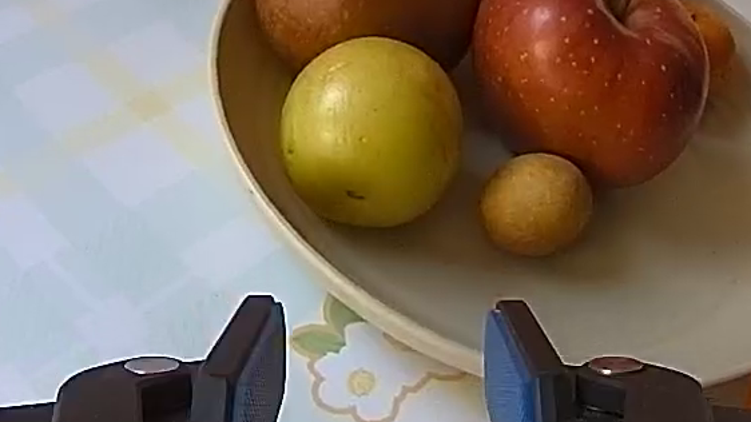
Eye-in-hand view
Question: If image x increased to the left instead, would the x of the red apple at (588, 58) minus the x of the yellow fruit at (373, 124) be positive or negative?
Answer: Negative

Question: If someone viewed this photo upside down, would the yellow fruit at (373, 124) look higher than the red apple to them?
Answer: Yes

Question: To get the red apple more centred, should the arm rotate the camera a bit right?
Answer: Yes

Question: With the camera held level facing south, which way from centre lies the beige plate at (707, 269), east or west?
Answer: West

